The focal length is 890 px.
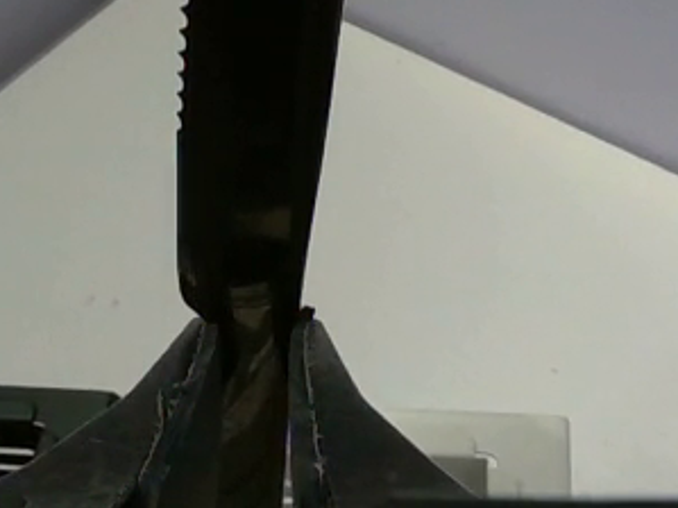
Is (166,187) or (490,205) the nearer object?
(490,205)

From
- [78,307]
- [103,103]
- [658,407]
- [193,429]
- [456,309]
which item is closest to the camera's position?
[193,429]

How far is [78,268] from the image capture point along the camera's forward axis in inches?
16.03

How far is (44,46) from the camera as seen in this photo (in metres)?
0.553

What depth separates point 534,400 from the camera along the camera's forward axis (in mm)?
328

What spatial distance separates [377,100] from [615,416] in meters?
0.187

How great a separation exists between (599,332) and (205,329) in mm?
237

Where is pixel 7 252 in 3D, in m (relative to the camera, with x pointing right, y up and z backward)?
(-0.161, 0.001, -0.422)

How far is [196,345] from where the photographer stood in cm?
12.7

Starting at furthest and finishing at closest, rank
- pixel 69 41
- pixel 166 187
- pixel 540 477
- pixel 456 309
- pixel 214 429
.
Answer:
pixel 69 41
pixel 166 187
pixel 456 309
pixel 540 477
pixel 214 429

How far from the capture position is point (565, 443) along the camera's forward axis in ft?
0.613

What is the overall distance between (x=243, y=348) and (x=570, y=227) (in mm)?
255

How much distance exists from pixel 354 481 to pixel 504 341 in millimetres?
270

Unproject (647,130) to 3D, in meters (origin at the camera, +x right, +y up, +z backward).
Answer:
(0.127, 0.051, -0.372)

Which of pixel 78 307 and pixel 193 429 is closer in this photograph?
pixel 193 429

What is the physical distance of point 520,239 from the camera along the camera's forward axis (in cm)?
36.8

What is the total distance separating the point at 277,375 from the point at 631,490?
20.2 centimetres

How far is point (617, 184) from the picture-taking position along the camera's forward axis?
0.375 meters

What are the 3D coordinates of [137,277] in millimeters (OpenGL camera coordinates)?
(-91, -11, -397)

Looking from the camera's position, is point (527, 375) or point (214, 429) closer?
point (214, 429)

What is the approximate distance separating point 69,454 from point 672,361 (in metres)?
0.281

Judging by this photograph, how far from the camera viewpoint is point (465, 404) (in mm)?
333

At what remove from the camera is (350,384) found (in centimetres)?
11.3
